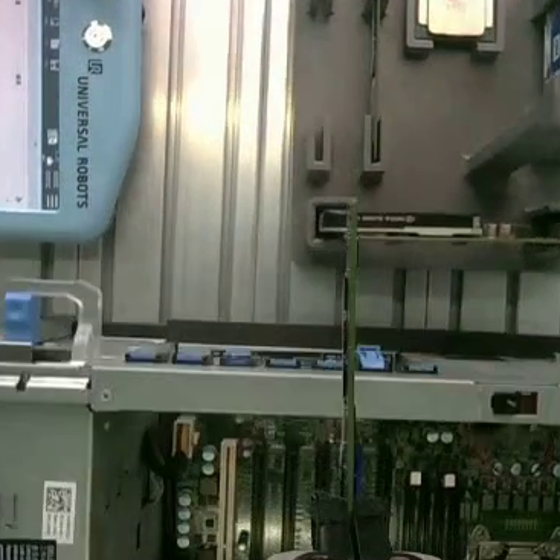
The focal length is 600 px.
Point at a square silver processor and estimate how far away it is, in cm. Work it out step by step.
Position in the image: (461, 0)
Edges: (420, 3), (495, 3)
Size in the image = 495 - 420 = 75 px
Actual size ~ 5.0 cm
Distance from the camera = focal length * actual size / size in the image = 600 * 5.0 / 75 = 40.0 cm
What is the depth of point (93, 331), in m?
0.268
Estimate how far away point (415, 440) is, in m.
0.400
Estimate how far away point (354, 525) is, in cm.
13.4
